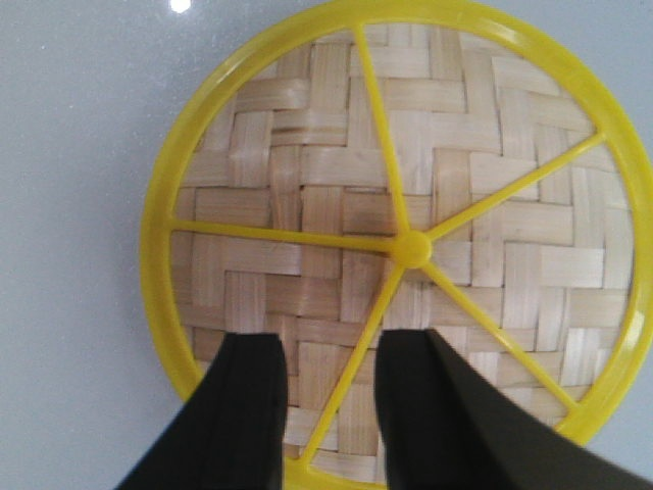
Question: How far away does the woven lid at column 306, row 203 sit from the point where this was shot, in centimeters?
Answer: 20

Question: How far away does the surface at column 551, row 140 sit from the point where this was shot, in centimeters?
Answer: 21

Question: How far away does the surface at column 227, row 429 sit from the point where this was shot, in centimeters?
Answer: 8

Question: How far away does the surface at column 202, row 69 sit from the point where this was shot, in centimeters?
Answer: 24

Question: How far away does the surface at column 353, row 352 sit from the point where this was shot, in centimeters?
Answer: 19

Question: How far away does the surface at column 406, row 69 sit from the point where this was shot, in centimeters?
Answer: 21

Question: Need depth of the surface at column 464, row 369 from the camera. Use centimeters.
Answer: 9

